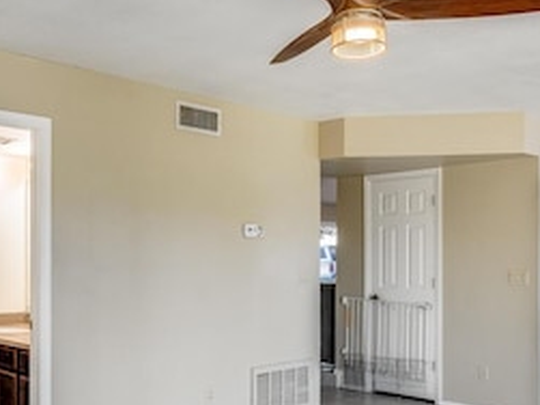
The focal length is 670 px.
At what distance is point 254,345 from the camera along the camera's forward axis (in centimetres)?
520

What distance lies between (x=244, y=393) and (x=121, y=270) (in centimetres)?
150

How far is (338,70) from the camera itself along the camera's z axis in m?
4.23

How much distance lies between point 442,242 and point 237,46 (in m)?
3.21

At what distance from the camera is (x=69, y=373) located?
13.2ft

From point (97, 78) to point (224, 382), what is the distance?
7.74ft

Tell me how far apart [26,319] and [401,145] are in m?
3.47

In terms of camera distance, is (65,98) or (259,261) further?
(259,261)

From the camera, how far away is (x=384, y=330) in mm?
6508

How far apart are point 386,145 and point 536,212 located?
137cm

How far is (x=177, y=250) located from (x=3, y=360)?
1431mm

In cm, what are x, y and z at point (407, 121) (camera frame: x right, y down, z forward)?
(114, -65, 557)

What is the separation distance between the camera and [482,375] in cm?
578

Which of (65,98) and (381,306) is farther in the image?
(381,306)

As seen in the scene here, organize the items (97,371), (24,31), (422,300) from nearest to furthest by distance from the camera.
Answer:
(24,31)
(97,371)
(422,300)

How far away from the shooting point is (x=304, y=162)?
5704mm

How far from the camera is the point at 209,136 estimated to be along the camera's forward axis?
495 centimetres

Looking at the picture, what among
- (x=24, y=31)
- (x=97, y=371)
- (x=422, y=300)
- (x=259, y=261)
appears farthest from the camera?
(x=422, y=300)

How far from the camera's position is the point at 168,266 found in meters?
4.62

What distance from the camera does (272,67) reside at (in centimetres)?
419

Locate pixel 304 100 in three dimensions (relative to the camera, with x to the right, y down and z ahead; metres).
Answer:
(0.26, -0.75, 5.04)

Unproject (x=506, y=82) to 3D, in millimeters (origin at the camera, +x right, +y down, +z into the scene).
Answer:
(1578, -782, 4531)

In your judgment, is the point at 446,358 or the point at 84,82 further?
the point at 446,358
